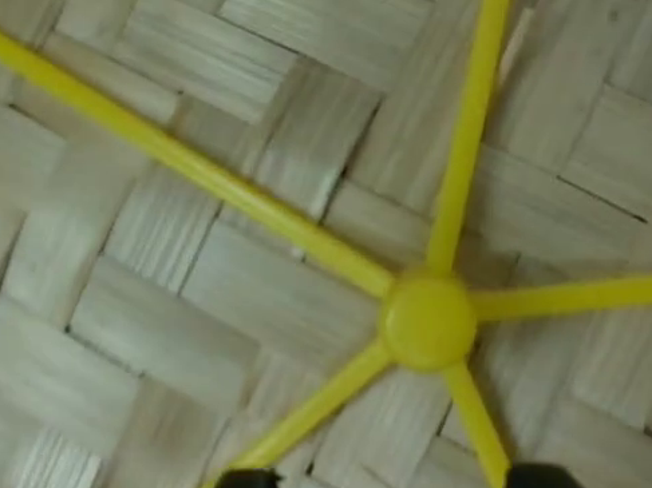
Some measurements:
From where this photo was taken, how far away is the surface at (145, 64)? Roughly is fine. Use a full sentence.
Measured from the camera, the surface at (145, 64) is 20 centimetres away.
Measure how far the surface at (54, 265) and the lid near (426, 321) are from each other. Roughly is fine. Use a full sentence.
Measured point to point, the surface at (54, 265) and the lid near (426, 321) are 7 centimetres apart.
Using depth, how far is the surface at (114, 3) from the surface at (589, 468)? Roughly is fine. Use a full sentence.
The surface at (114, 3) and the surface at (589, 468) sit about 11 centimetres from each other.
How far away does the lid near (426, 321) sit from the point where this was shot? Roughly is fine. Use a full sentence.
The depth of the lid near (426, 321) is 17 centimetres.
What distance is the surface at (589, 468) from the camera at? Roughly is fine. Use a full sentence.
Looking through the camera, the surface at (589, 468) is about 19 centimetres away.
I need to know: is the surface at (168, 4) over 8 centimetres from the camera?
Yes
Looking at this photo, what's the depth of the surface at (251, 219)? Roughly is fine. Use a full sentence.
The distance between the lens and the surface at (251, 219) is 19 centimetres.
